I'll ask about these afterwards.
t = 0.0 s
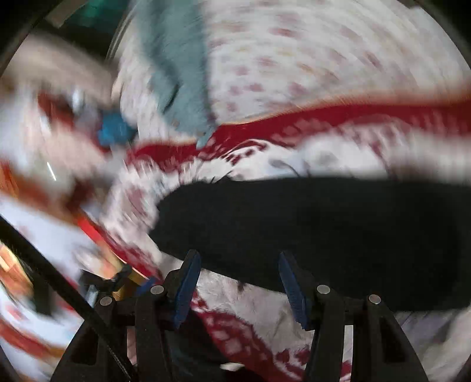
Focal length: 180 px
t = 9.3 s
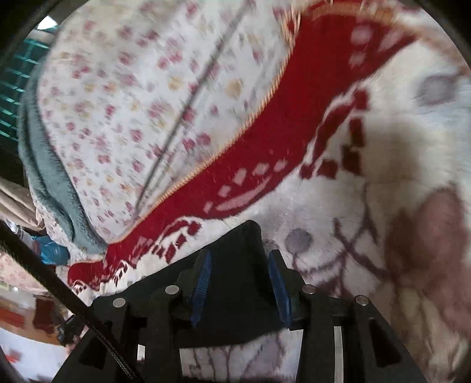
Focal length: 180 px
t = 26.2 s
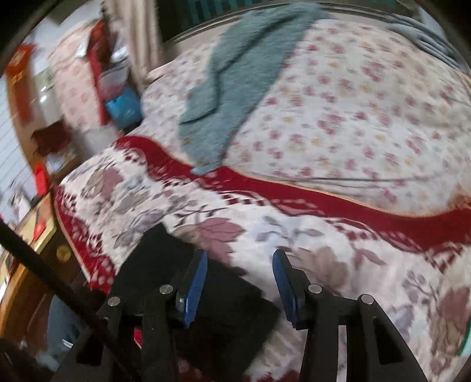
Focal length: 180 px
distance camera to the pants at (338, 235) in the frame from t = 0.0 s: 18 cm
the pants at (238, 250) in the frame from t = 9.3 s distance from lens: 17 cm
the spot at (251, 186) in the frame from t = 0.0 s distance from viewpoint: 29 cm
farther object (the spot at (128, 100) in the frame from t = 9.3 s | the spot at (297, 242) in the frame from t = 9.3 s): The spot at (128, 100) in the frame from t = 9.3 s
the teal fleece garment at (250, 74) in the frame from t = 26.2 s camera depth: 44 cm
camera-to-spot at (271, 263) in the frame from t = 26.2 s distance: 28 cm
